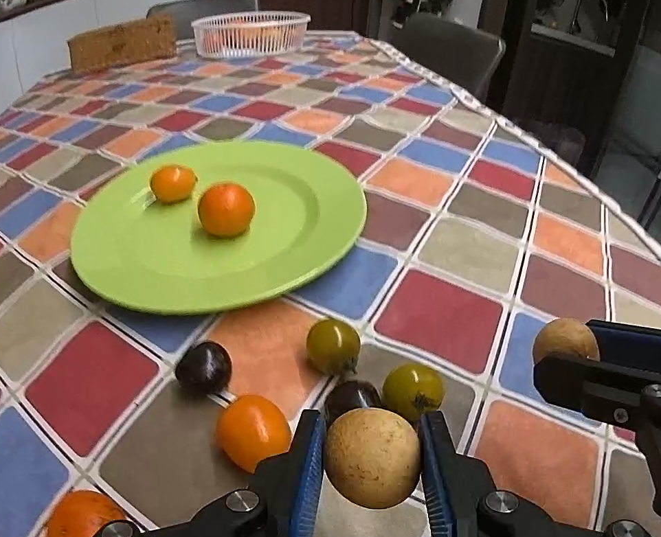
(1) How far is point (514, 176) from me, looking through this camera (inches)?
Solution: 16.3
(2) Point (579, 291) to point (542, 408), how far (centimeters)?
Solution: 12.1
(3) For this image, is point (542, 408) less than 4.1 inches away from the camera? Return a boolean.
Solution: false
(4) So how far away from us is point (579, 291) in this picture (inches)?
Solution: 10.8
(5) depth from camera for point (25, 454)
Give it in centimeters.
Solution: 16.2
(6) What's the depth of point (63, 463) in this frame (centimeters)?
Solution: 16.2
